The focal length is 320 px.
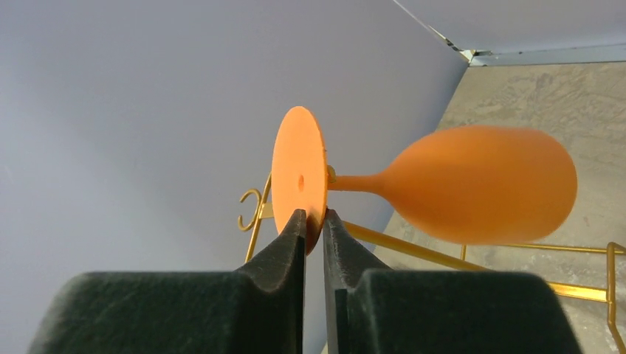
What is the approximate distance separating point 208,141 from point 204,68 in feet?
0.352

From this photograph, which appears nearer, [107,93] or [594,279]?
[594,279]

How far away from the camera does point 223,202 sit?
52.3 cm

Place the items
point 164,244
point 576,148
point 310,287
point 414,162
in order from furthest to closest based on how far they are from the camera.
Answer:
point 164,244 > point 576,148 > point 414,162 > point 310,287

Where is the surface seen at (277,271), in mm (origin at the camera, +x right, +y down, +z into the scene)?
(-10, 22, 78)

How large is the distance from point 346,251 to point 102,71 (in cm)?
46.9

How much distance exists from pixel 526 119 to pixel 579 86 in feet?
0.219

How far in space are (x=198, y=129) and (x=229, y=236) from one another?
184 millimetres

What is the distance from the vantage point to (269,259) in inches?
3.45

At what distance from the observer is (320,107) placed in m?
0.538

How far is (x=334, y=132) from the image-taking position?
0.559 m

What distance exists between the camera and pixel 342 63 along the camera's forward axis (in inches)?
20.92

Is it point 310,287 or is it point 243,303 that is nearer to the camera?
point 243,303

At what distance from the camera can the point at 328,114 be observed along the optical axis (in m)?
0.546

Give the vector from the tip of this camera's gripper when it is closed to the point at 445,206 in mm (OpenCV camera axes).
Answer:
(61, -4, 1)

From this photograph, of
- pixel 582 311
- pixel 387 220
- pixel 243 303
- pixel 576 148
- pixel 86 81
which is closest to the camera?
pixel 243 303

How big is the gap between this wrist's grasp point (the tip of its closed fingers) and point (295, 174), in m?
0.023

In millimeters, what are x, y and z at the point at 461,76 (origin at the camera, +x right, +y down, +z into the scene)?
(277, -206, 618)

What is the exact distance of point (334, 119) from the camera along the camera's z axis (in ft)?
1.813

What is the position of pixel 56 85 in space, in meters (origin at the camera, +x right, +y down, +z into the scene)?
(-0.336, -0.124, 0.404)

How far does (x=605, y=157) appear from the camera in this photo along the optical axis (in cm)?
35.1

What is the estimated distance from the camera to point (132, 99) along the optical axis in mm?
439

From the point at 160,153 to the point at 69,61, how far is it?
0.155 metres

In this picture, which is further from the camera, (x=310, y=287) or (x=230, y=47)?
(x=230, y=47)

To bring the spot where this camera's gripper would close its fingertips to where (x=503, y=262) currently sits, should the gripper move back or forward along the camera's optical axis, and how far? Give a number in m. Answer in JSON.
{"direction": "forward", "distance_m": 0.256}

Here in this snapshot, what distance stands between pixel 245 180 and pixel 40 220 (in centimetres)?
28.4

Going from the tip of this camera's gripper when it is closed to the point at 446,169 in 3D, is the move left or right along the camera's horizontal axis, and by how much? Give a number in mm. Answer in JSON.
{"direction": "right", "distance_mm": 62}
